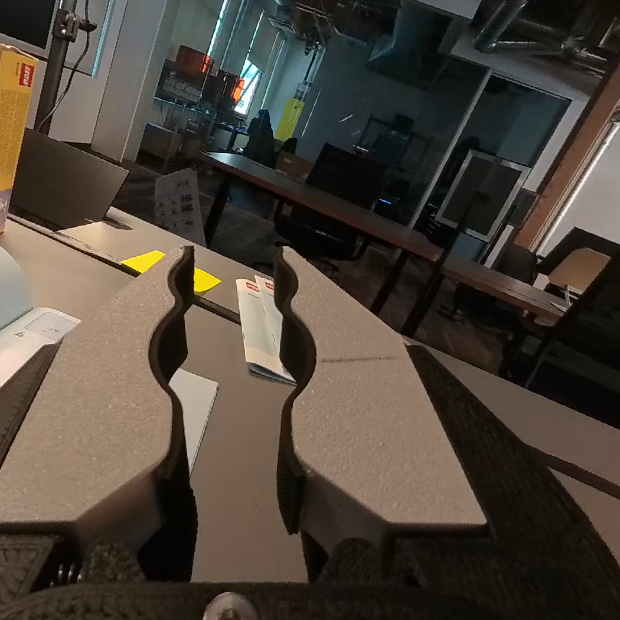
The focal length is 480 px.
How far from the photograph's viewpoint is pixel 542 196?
4830 millimetres

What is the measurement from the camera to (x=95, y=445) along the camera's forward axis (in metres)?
0.07

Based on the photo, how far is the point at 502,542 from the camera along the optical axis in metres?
0.07

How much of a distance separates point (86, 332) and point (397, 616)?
0.07m

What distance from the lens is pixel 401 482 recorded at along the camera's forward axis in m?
0.07

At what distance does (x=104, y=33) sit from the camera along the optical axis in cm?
442.0

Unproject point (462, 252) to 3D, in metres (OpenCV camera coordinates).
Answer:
(1.403, -0.571, 4.866)

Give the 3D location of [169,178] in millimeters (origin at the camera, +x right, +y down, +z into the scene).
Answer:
(-756, -703, 2407)

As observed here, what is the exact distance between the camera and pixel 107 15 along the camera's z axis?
4.34m

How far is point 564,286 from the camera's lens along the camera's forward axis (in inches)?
98.57

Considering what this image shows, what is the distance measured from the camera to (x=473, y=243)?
15.272 ft

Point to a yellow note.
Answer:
(144, 260)
